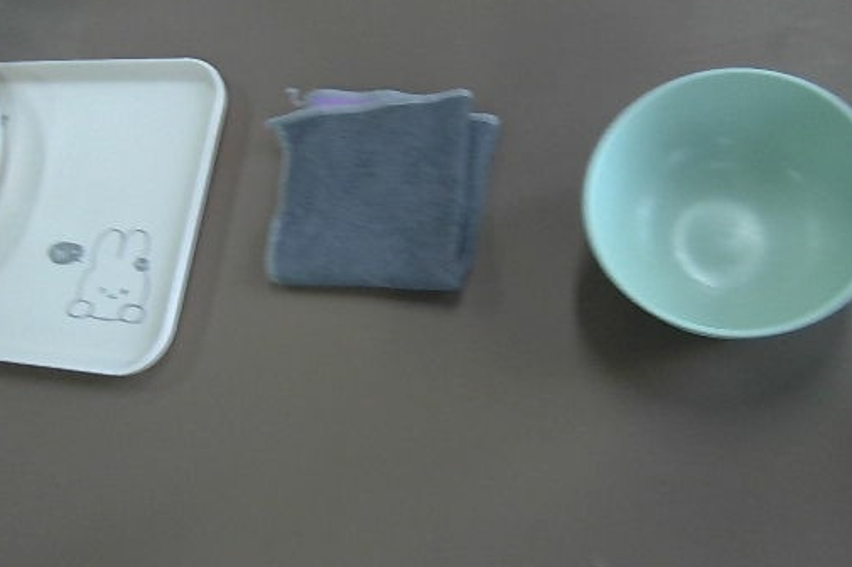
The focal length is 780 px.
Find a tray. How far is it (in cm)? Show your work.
Position in the image: (66, 275)
Opposite edges: (25, 363), (93, 62)
Apparent span = sqrt((93 - 25)**2 + (363 - 62)**2) = 309 px
Actual span ~ 22.1 cm
Depth = focal length * actual span / apparent span = 780 * 22.1 / 309 = 55.8 cm
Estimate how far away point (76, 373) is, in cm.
49.7
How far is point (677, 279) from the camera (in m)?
0.40
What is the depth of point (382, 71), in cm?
49.9
